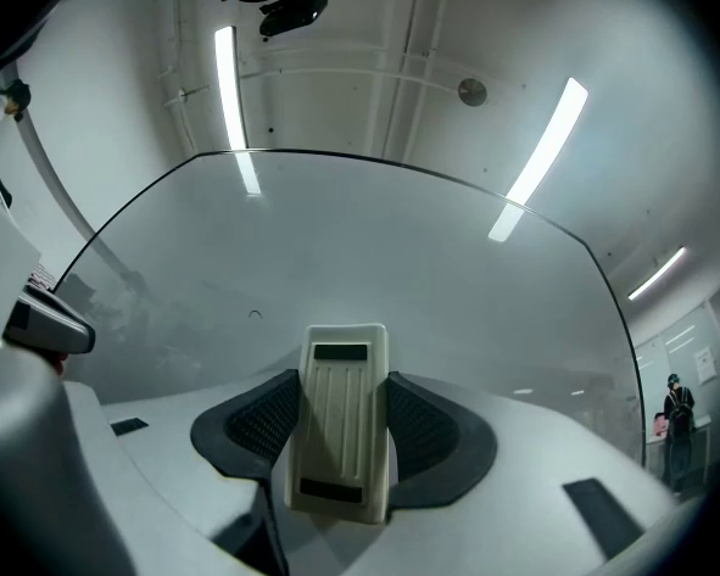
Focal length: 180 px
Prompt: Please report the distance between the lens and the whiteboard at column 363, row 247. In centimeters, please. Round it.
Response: 20 centimeters.

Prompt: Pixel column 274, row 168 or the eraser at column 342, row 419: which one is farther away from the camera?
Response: Pixel column 274, row 168.

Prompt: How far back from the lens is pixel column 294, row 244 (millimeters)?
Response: 195 millimeters.

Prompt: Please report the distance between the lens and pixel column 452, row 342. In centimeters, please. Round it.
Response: 15 centimeters.

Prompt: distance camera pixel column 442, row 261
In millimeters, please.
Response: 205 millimeters.

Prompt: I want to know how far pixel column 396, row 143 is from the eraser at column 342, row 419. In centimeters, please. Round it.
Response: 212 centimeters.

